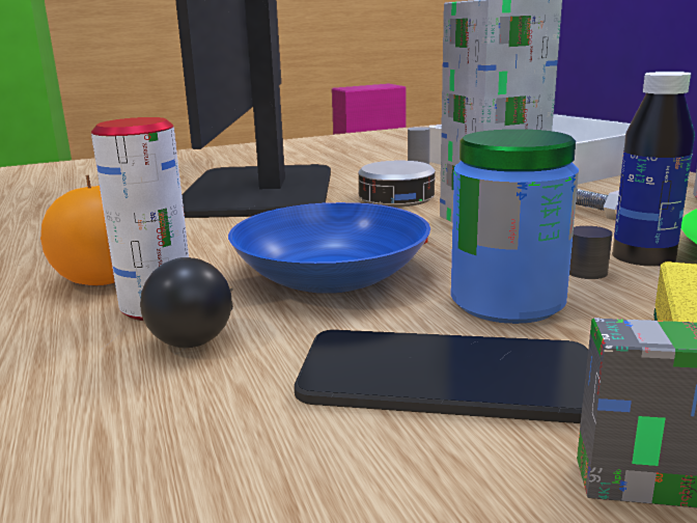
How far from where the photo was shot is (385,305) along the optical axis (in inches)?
18.47

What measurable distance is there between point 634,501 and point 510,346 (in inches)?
4.97

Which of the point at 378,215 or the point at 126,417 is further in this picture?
the point at 378,215

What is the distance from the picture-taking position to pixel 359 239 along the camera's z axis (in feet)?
1.868

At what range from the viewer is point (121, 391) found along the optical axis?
0.366 m

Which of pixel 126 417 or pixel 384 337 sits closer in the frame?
pixel 126 417

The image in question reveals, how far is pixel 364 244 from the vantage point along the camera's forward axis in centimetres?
56.4

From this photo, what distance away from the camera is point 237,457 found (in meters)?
0.309

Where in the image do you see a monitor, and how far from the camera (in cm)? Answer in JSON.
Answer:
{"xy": [226, 90], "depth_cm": 60.0}

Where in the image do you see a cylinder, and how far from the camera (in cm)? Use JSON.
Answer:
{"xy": [418, 144], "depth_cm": 82.6}

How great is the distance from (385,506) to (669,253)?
359 millimetres

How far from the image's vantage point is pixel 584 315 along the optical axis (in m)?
0.445

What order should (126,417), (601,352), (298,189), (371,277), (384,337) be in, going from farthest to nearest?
(298,189)
(371,277)
(384,337)
(126,417)
(601,352)

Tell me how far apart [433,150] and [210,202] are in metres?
0.347

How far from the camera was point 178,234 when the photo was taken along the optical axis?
0.447 metres

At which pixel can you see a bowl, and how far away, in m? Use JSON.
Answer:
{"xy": [329, 243], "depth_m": 0.572}

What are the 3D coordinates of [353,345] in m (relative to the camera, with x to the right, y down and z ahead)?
(0.003, 0.050, 0.396)

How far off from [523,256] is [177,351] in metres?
0.223

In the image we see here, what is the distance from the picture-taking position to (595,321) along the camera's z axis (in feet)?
0.902

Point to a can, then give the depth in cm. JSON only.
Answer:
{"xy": [396, 183], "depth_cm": 70.0}

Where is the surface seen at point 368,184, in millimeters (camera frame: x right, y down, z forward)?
(22, -84, 715)
